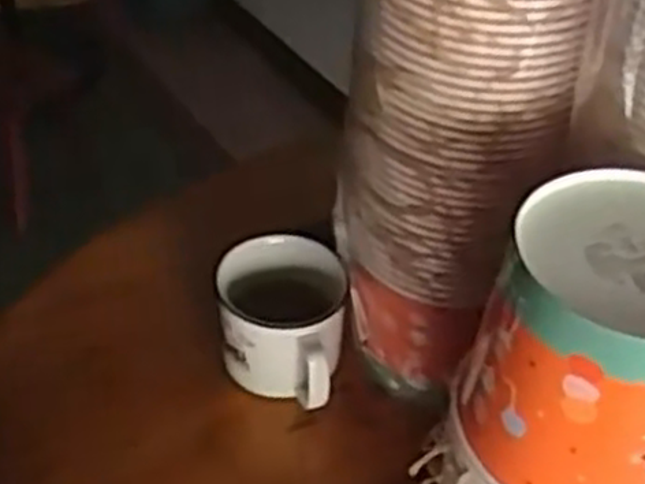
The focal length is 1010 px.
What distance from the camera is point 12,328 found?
93.4cm

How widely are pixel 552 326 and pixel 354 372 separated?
1.231 feet

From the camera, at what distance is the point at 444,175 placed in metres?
0.680

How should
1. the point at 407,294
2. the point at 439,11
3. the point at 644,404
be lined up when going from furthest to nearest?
the point at 407,294
the point at 439,11
the point at 644,404

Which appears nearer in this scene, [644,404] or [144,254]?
[644,404]

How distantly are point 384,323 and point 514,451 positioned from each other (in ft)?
0.839

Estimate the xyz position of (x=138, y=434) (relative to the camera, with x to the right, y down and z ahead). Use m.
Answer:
(-0.152, 0.158, 0.850)

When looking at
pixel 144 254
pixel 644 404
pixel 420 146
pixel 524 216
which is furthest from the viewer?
pixel 144 254

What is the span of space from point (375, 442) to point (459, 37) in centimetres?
35.4

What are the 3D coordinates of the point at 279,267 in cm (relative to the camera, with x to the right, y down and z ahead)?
(-3.7, 2.1, 86.7)

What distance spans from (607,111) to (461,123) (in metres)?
0.105

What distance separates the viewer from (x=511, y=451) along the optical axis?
54.8cm

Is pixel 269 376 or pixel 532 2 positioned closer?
pixel 532 2

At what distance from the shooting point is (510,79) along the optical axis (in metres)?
0.619

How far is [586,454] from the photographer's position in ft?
1.703

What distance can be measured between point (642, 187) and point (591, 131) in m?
0.059

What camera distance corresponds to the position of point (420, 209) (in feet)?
2.311

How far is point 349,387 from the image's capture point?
85.4 centimetres

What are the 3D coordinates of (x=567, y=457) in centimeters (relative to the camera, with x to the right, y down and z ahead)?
(12.5, 10.9, 52.4)

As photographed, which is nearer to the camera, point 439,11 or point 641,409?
point 641,409

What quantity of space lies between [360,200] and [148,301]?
0.980 ft

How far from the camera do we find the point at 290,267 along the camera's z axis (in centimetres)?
86.7

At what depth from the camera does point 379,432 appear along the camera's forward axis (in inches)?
32.34
